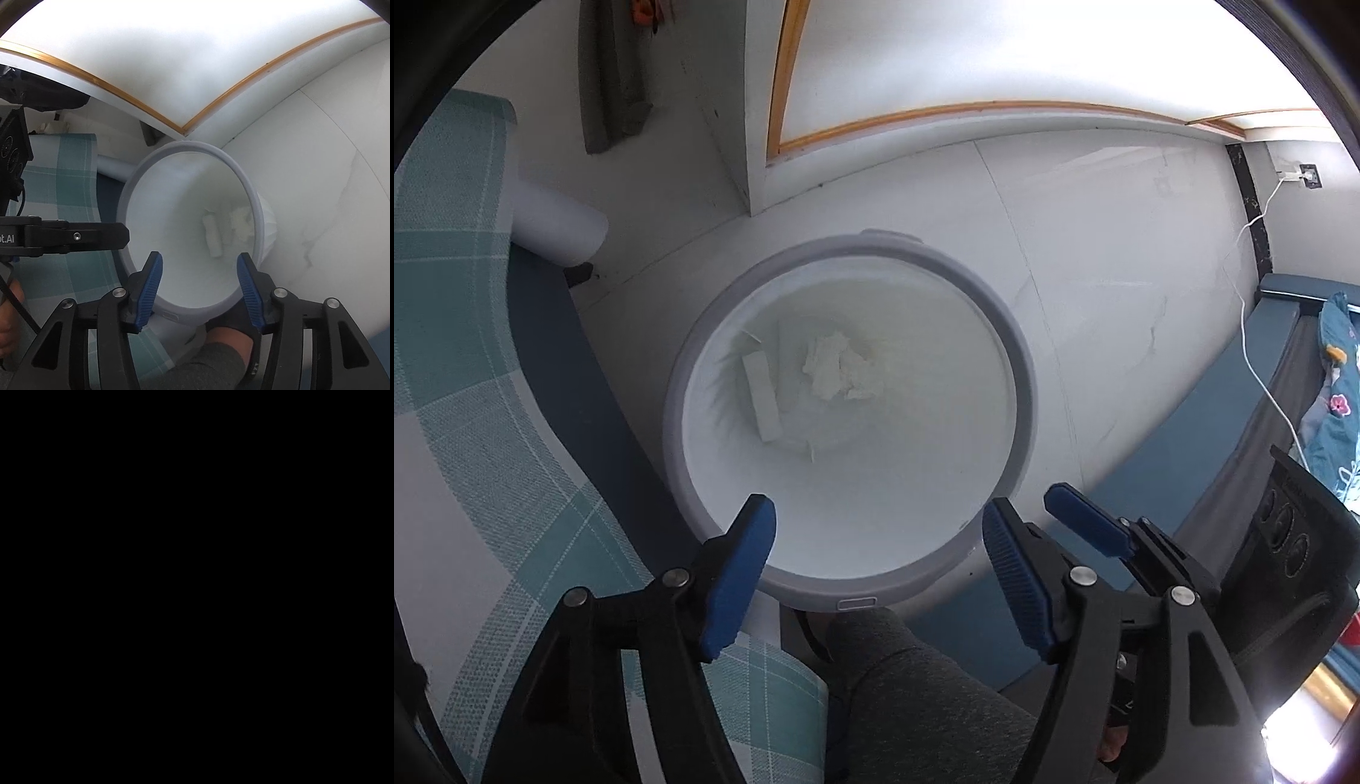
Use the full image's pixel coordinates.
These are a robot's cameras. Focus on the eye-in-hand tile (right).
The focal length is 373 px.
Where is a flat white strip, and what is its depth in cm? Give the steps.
Location: (761, 398)
Endpoints: (753, 350), (774, 441)
Apparent size = sqrt((774 - 753)^2 + (441 - 350)^2) = 93 px
Actual size: about 8.8 cm
Distance = focal length * actual size / apparent size = 373 * 8.8 / 93 = 35.3 cm
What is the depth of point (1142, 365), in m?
0.570
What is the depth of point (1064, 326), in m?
0.488
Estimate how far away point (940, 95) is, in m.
0.206
